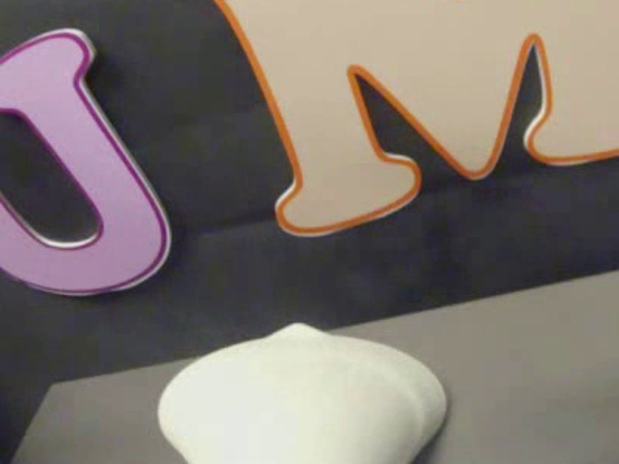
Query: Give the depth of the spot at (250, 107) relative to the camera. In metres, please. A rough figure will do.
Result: approximately 0.37 m
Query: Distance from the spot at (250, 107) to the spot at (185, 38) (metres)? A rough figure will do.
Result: approximately 0.08 m
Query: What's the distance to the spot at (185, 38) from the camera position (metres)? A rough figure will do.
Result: approximately 0.34 m
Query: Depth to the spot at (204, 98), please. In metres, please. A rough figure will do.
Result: approximately 0.37 m
